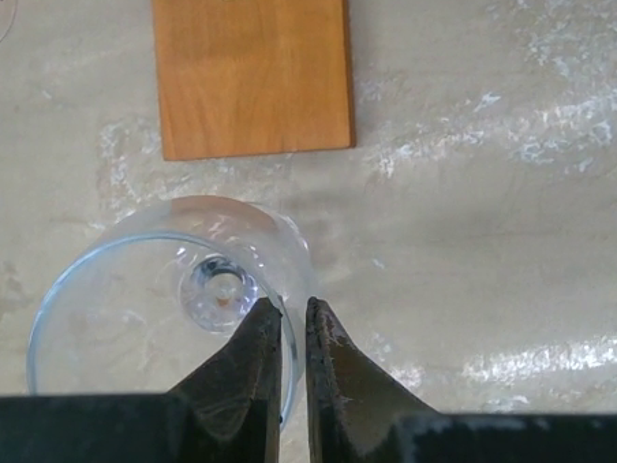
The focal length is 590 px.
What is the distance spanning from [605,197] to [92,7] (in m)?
0.344

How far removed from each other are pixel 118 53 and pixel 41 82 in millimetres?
64

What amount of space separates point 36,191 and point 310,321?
1.175 ft

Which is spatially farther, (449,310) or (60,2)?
(60,2)

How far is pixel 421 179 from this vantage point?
34.9 cm

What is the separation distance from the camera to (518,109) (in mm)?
331

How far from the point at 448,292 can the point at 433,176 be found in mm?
69

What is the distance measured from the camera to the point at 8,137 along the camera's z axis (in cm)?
42.2

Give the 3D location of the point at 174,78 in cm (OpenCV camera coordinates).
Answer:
(-8.3, -9.4, 36.1)

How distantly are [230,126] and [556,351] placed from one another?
23.1cm

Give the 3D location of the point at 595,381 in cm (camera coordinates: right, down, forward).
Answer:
(16.2, 8.5, 33.8)

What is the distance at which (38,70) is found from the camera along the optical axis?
1.342ft

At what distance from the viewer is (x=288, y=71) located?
0.341 meters

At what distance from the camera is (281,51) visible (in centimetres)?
34.1

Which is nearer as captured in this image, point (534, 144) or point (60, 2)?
point (534, 144)

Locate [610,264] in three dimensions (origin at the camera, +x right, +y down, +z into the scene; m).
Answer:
(0.167, 0.018, 0.328)

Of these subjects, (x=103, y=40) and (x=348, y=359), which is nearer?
(x=348, y=359)

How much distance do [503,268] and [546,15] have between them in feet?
0.468

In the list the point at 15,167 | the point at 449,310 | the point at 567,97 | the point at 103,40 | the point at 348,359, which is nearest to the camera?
the point at 348,359

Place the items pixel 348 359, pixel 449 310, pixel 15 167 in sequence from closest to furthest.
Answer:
pixel 348 359
pixel 449 310
pixel 15 167

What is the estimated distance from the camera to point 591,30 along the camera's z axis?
0.316 meters

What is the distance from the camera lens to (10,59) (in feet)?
1.360

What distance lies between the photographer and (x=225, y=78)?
0.352 m
